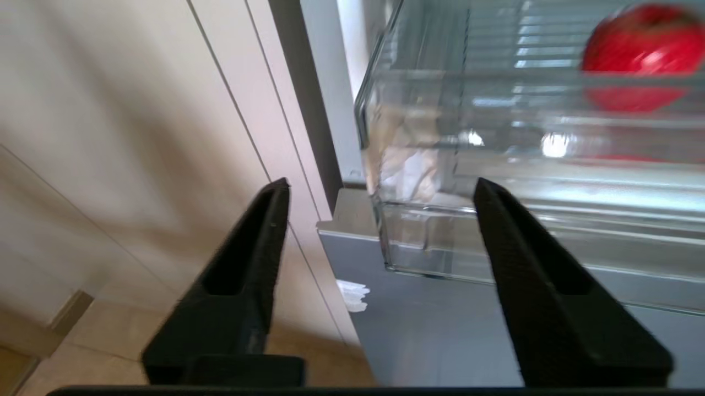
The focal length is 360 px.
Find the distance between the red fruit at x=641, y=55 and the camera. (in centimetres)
24.4

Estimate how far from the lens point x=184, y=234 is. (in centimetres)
61.4

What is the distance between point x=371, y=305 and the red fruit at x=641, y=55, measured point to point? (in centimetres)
34.8

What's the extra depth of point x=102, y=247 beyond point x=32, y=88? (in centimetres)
36.8

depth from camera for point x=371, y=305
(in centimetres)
43.2

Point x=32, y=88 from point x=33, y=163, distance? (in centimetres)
20.4

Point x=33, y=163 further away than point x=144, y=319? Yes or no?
no

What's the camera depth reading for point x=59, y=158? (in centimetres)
52.0

